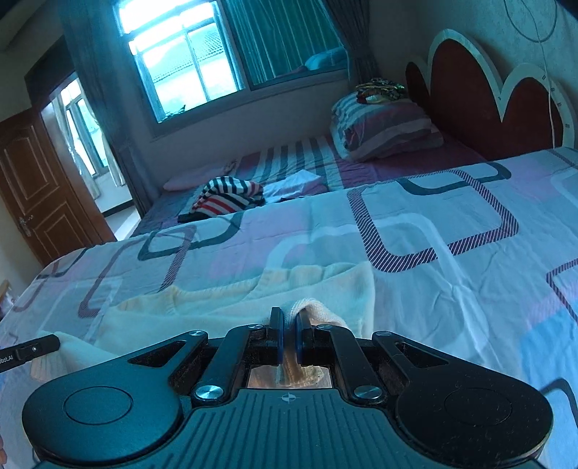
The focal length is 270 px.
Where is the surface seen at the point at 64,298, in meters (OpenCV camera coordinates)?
(-0.542, 0.121, 0.479)

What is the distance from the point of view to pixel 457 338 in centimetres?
21.5

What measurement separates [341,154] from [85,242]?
8.385 feet

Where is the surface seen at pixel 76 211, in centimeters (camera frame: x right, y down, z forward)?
(-216.1, -37.7, 210.8)

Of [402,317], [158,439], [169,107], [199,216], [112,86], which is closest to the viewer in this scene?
[158,439]

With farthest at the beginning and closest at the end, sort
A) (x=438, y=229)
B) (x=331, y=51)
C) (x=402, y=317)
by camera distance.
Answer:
(x=331, y=51)
(x=438, y=229)
(x=402, y=317)

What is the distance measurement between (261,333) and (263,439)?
55 mm

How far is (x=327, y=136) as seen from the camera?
1778mm

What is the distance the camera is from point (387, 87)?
1.205 m

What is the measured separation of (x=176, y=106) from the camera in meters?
1.999

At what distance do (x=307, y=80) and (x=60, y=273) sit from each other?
6.047 ft

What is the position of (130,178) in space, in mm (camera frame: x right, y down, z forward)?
(-1293, -581, 1896)

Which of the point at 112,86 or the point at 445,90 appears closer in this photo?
the point at 445,90

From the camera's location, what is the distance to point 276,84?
1.677m

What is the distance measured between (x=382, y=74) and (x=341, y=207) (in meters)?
1.683

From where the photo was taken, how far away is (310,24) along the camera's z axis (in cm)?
167.4

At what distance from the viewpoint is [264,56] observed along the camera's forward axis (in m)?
1.846

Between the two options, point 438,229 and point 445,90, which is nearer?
point 438,229

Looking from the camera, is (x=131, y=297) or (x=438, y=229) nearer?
(x=438, y=229)

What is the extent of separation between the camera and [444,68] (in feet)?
3.217

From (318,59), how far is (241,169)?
124.6 centimetres

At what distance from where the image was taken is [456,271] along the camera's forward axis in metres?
0.276

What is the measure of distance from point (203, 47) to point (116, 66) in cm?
79.1
